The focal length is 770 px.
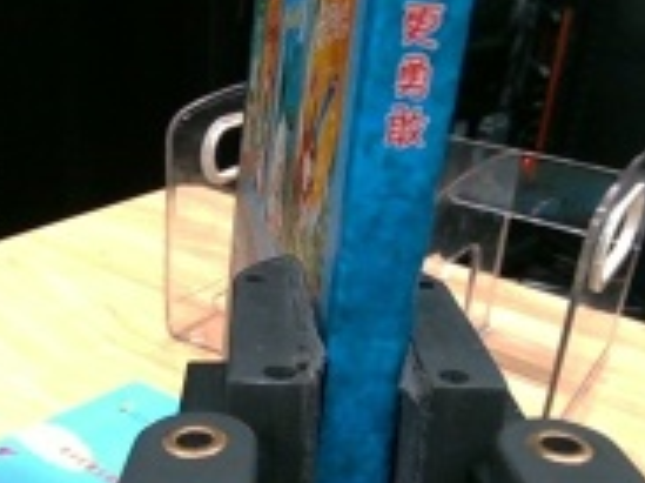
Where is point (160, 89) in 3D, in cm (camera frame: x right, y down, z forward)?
(-33.4, -30.8, 157.3)

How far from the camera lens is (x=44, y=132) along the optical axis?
1.39m

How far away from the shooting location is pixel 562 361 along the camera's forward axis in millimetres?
356

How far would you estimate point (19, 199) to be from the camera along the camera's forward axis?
1383 mm

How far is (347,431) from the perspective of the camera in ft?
0.27

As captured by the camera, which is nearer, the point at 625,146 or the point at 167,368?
the point at 167,368

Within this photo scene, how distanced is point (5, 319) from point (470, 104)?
1.78 m

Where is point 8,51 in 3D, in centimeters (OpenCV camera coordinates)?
(-53.4, -32.2, 128.9)

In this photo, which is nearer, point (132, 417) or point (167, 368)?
point (132, 417)

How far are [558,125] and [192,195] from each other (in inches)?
70.21

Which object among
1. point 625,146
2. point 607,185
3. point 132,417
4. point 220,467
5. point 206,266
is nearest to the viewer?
point 220,467

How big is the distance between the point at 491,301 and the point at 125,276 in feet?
0.87

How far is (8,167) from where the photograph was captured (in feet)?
4.42

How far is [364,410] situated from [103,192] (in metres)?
1.53

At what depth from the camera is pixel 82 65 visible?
141.3cm

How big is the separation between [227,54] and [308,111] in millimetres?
1522

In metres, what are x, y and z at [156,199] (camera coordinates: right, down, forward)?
(-0.159, -0.040, 0.728)

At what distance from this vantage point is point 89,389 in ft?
1.41

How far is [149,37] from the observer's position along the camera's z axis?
4.969 feet

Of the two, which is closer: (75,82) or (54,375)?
(54,375)

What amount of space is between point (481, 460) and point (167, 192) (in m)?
0.39

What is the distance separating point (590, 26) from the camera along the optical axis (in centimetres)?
198.4

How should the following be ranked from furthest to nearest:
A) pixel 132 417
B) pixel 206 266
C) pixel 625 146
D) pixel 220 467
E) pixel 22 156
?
pixel 625 146
pixel 22 156
pixel 206 266
pixel 132 417
pixel 220 467
